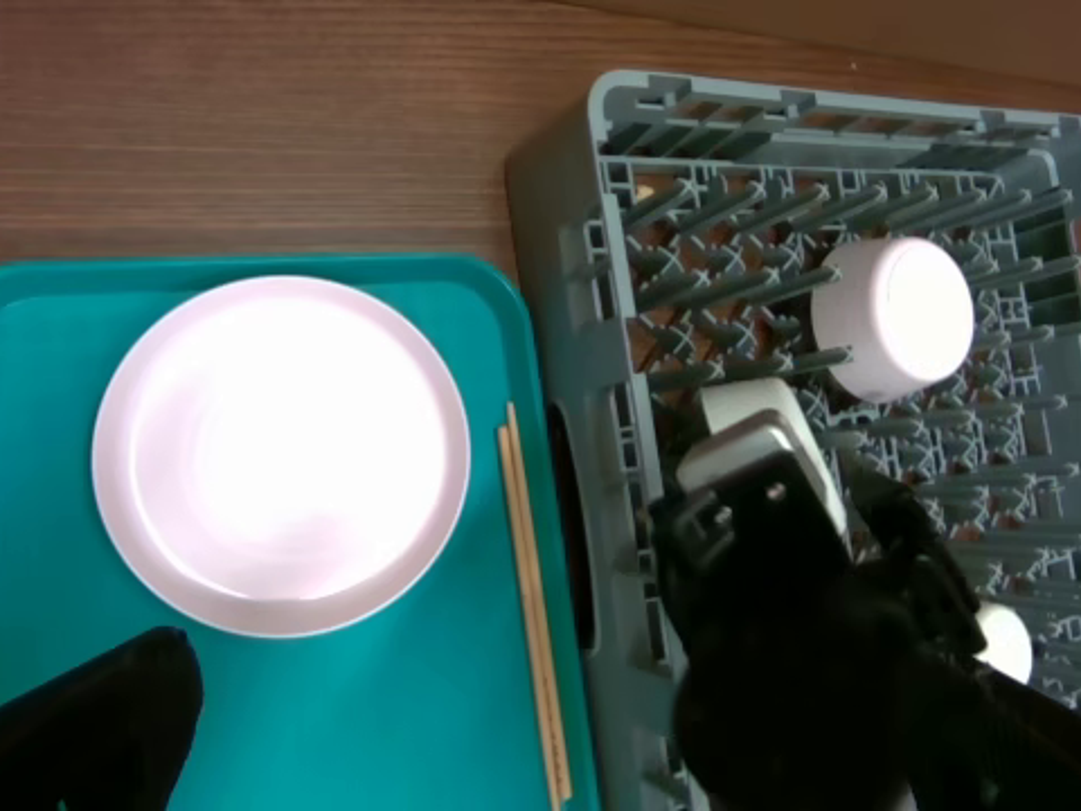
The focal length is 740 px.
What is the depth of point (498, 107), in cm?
47.7
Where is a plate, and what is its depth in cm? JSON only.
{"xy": [280, 438], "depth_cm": 39.2}
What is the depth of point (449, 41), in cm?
46.7
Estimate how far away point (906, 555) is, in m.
0.26
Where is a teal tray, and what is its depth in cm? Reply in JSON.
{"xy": [374, 717], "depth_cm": 39.9}
